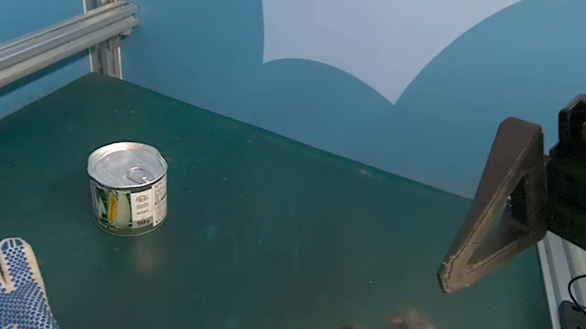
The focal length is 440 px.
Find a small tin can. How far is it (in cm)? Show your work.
Pixel: (127, 167)
Endpoints: (127, 142), (127, 235)
Span in pixels = 235 − 142 = 93 px
Actual span ≈ 9.0 cm
Depth = focal length × actual span ÷ span in pixels = 440 × 9.0 ÷ 93 = 42.6 cm
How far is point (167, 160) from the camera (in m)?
0.557
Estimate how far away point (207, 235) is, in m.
0.478
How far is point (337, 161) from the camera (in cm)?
64.7
